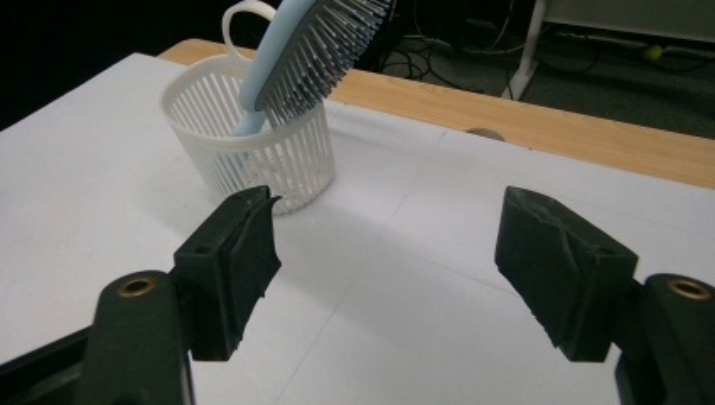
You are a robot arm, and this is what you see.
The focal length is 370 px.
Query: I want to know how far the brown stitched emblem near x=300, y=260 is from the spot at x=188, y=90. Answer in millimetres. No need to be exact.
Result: not visible
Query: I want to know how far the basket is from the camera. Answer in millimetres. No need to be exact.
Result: 247
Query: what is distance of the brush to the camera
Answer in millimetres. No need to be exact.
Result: 203
